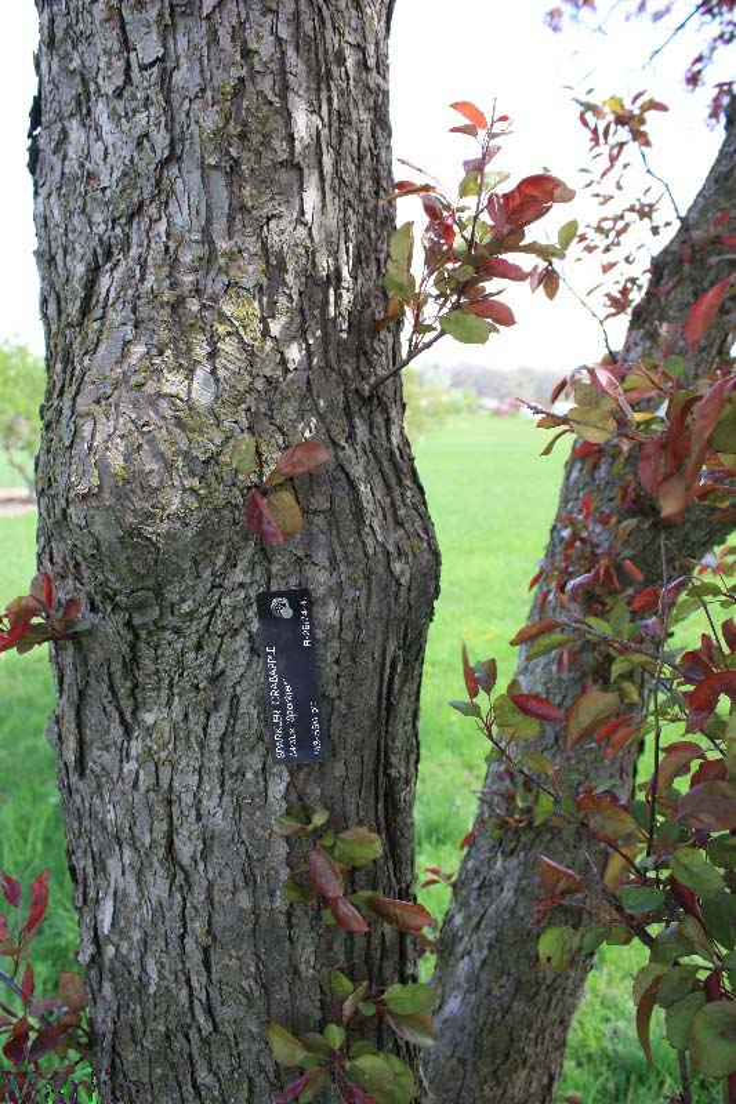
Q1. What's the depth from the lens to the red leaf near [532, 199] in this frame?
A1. 59.3 cm

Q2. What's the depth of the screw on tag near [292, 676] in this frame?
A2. 64.0 cm

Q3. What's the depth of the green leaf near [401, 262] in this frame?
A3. 61.6 cm

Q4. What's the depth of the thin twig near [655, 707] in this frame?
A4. 58.2 cm

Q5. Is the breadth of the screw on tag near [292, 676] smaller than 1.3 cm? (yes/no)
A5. no

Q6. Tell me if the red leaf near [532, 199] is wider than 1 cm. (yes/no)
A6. yes

